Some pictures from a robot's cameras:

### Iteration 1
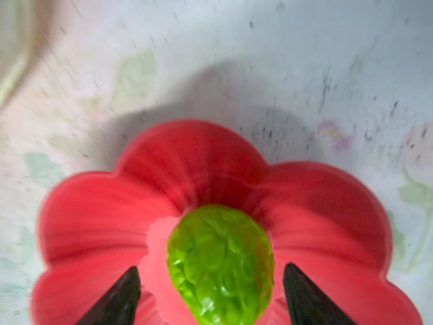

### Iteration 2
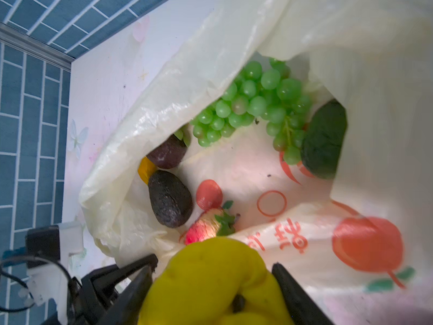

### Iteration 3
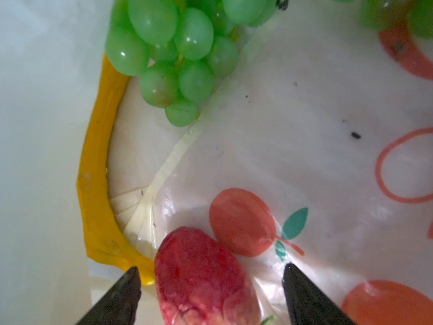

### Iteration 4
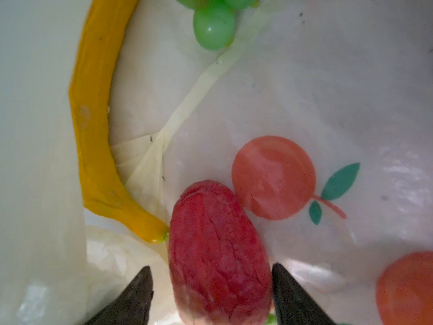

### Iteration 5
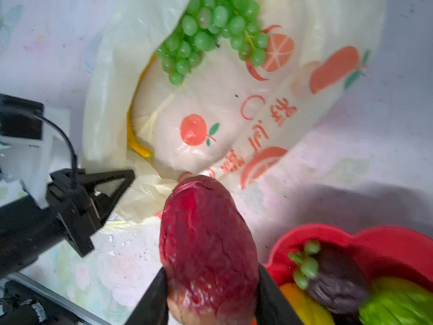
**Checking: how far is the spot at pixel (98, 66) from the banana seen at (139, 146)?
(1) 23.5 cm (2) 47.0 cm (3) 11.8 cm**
3

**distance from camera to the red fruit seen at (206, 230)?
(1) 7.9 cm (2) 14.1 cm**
1

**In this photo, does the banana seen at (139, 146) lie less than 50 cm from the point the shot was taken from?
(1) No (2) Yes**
2

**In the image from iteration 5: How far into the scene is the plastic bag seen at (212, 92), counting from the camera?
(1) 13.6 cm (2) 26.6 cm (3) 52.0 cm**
2

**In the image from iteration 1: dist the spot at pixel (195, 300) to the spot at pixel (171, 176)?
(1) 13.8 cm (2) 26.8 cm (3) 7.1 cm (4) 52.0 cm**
3

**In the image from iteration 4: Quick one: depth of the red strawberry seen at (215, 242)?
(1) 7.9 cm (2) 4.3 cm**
1

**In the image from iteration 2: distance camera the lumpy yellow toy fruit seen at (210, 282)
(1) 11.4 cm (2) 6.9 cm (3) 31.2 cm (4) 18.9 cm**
2

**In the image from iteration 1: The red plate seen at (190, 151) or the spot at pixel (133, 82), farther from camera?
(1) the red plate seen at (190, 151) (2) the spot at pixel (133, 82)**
2

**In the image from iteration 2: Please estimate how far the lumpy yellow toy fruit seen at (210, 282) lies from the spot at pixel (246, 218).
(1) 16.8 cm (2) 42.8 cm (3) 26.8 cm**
1

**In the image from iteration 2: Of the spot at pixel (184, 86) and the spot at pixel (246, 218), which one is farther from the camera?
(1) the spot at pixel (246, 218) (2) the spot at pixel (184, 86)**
1

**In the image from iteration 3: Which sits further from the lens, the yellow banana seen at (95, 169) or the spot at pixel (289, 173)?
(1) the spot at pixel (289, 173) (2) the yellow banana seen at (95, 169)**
2

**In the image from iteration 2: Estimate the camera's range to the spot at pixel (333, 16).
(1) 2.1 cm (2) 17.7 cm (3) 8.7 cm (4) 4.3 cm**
3

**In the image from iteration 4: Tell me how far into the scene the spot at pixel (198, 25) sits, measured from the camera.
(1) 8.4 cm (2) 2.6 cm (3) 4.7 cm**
1

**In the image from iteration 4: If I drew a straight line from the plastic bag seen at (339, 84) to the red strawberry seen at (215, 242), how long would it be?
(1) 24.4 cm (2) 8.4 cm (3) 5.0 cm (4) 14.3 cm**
2

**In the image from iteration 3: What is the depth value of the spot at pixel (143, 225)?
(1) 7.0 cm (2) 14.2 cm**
2

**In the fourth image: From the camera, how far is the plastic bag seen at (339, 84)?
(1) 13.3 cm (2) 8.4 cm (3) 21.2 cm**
2

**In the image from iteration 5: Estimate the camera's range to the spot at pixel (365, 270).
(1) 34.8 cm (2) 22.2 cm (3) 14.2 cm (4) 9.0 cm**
2

